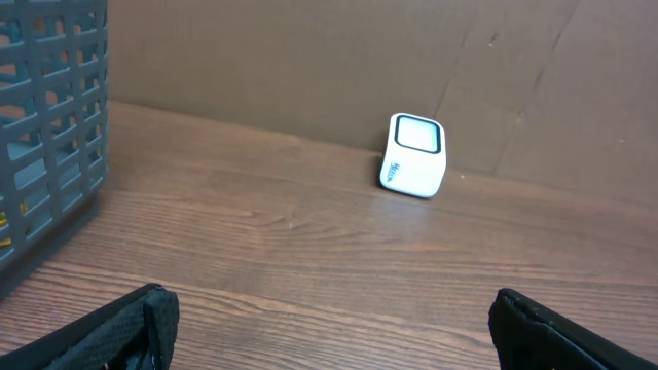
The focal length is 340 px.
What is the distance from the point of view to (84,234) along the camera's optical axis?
0.32 metres

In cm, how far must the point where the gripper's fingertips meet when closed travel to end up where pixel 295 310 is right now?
21.3

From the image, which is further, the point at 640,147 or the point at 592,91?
the point at 640,147

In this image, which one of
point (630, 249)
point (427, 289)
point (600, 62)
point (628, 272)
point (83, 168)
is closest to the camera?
point (83, 168)

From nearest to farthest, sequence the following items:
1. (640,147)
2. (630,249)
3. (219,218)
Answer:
1. (219,218)
2. (630,249)
3. (640,147)

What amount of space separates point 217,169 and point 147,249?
0.17 meters

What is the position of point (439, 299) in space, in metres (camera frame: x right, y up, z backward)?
(0.110, -0.115, -0.336)

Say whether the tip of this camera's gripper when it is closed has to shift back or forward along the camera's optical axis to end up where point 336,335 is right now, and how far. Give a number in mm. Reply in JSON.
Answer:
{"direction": "forward", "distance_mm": 184}

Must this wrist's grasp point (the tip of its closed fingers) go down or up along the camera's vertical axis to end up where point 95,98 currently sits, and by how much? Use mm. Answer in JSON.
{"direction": "up", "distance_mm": 108}

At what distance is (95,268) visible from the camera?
0.948ft

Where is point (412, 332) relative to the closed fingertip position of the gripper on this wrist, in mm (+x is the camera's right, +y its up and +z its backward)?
(74, -97, -201)

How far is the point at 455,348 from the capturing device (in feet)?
0.95

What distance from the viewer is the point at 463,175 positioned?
0.61 meters

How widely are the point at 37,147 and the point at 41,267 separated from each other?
4.54 inches

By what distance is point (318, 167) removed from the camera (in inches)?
20.96

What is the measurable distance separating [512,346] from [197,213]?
357 mm

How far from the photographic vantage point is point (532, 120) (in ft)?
1.94

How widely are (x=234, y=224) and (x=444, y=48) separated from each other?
1.409ft

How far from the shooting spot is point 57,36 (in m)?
0.22

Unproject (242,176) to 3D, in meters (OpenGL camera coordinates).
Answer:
(-0.124, 0.014, -0.468)

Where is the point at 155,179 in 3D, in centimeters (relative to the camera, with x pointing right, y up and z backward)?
(-22.2, 0.8, -42.1)

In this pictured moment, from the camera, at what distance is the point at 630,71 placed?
0.54 meters

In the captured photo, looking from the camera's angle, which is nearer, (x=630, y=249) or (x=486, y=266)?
(x=486, y=266)

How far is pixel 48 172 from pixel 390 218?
35.5 centimetres

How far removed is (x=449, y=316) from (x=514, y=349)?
0.848ft

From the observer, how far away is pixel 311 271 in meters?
0.34

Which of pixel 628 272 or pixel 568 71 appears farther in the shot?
pixel 568 71
